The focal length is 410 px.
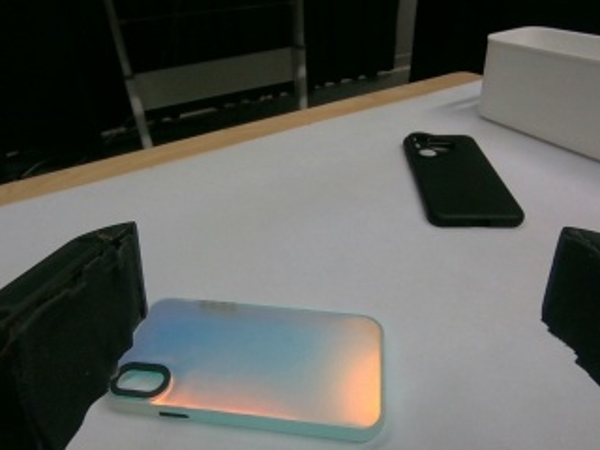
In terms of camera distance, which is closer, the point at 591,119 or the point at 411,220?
the point at 411,220

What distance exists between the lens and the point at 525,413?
201 mm

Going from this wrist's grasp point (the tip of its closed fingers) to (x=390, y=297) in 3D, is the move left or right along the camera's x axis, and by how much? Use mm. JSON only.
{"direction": "right", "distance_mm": 49}

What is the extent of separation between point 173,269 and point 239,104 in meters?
2.098

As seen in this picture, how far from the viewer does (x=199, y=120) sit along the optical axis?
2.165 meters

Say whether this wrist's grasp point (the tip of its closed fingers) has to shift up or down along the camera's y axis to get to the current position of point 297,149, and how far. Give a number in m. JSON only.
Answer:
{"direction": "up", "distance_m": 0.093}

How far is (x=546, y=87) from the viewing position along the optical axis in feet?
1.379

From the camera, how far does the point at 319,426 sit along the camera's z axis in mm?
197

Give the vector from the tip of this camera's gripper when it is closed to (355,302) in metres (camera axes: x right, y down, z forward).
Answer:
(0.025, 0.043, 0.153)

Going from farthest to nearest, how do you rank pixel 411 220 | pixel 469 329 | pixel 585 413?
pixel 411 220
pixel 469 329
pixel 585 413

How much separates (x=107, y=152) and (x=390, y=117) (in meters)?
1.667

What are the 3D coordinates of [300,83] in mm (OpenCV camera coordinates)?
(5, -659, 1896)

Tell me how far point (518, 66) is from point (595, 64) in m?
0.077

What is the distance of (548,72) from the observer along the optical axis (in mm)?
413

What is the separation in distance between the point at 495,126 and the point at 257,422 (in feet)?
1.446

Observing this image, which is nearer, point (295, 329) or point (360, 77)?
point (295, 329)

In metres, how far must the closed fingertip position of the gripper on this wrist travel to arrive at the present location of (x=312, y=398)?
0.129

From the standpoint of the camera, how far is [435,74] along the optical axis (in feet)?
4.808

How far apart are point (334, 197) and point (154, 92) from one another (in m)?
1.505

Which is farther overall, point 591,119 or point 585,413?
point 591,119

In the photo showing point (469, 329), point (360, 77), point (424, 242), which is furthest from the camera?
point (360, 77)

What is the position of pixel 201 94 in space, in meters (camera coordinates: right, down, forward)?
(-0.422, -0.560, 1.753)

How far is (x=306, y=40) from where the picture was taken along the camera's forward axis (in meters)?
2.357

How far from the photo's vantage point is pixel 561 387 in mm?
211

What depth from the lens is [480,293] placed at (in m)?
0.268

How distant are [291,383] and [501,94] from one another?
41.9cm

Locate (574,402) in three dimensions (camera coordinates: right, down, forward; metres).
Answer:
(0.141, 0.091, 0.205)
